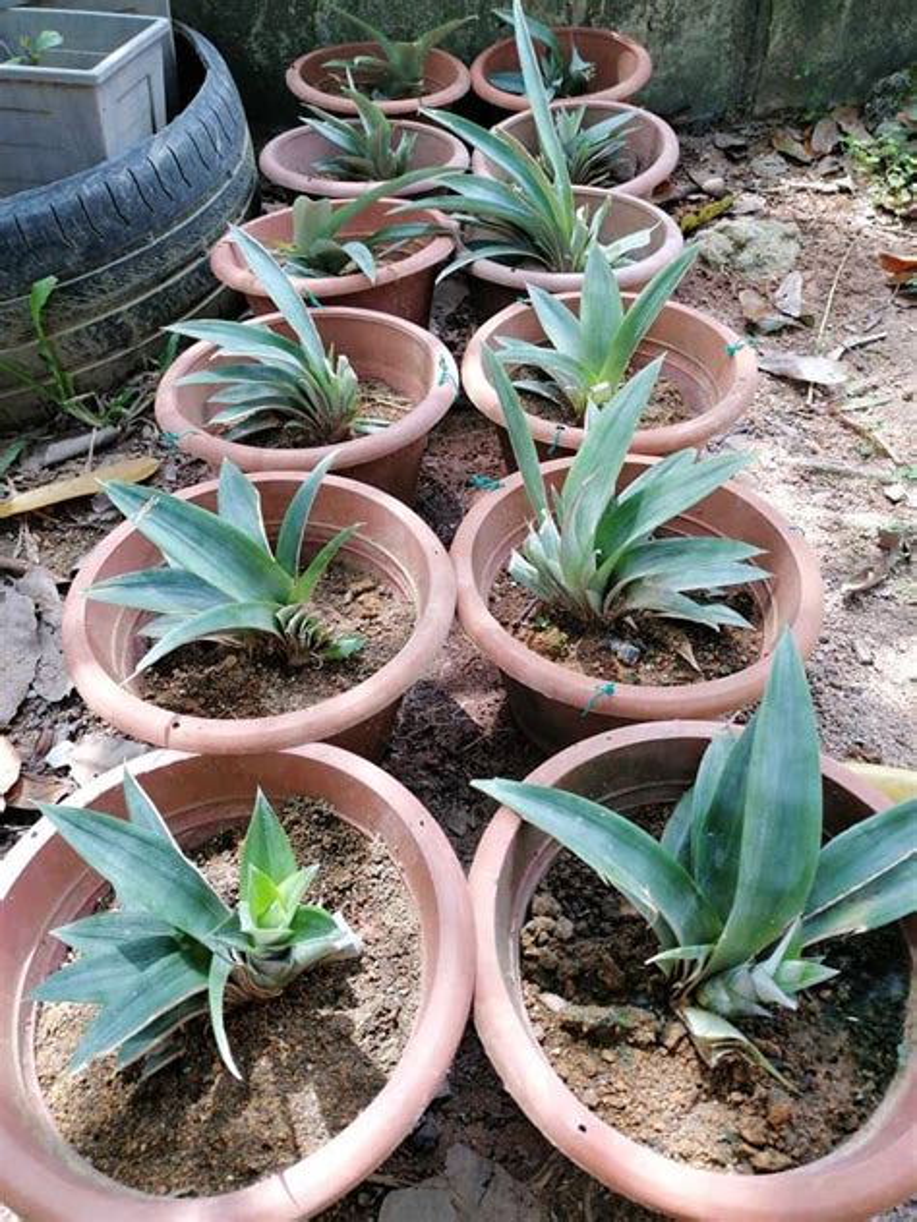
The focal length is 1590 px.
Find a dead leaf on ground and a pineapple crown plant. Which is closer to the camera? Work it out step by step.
Dead leaf on ground: pixel (91, 755), depth ~ 132.1 cm
Pineapple crown plant: pixel (180, 931), depth ~ 98.5 cm
Depths: 98.5 < 132.1
Closer: pineapple crown plant
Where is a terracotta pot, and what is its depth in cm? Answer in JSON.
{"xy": [327, 720], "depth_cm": 110.1}
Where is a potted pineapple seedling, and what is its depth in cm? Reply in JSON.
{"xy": [627, 579], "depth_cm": 118.7}
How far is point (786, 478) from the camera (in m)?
1.57
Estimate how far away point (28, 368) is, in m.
1.59
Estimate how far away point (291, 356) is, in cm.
136.0
